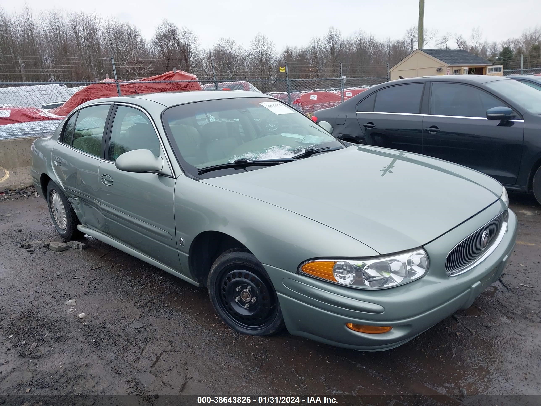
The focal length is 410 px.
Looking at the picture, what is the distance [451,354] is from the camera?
2.48 m

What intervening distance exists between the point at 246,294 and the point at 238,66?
13.7 meters

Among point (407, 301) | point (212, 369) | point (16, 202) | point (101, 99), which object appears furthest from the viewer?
point (16, 202)

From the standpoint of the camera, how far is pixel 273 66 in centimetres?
2100

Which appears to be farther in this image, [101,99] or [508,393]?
[101,99]

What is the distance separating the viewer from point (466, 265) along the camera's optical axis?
2.34 metres

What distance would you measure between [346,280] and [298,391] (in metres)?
0.70

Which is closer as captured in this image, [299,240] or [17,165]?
[299,240]

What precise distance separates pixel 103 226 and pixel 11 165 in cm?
506

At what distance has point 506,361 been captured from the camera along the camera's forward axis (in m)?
2.38

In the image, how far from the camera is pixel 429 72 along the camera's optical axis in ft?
80.2

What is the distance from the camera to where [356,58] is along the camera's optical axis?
125 feet

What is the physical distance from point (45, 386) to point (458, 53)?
97.8ft

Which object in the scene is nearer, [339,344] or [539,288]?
[339,344]

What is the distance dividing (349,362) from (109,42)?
33270 mm

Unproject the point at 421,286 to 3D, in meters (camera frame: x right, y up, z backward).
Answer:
(0.77, -0.43, -2.09)

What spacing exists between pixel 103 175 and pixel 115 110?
23.9 inches

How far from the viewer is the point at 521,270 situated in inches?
136

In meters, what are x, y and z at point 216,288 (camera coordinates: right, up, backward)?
(-0.37, -0.58, -2.81)

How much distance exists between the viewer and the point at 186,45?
131ft

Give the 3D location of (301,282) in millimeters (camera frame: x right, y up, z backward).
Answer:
(168, -422, -2195)

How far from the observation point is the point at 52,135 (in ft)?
15.3

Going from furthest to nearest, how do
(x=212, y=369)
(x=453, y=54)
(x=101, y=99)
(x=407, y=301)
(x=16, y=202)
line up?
(x=453, y=54) > (x=16, y=202) > (x=101, y=99) > (x=212, y=369) > (x=407, y=301)
